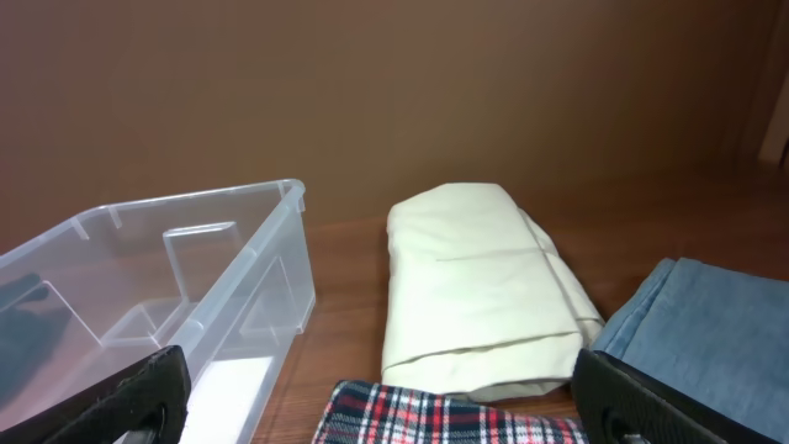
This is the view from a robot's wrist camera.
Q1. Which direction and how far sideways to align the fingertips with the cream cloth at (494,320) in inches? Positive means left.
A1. -3.3

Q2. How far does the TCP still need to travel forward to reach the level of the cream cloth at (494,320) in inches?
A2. 7.5

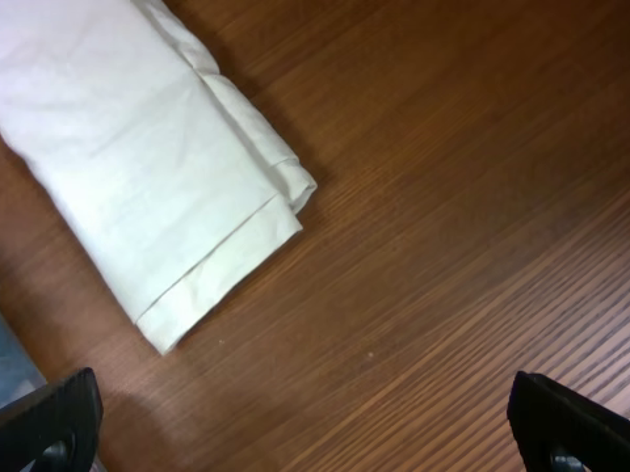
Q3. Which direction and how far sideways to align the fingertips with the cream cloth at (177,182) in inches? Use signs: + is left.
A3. +4.3

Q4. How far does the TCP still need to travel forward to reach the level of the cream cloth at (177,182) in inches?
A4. 9.6

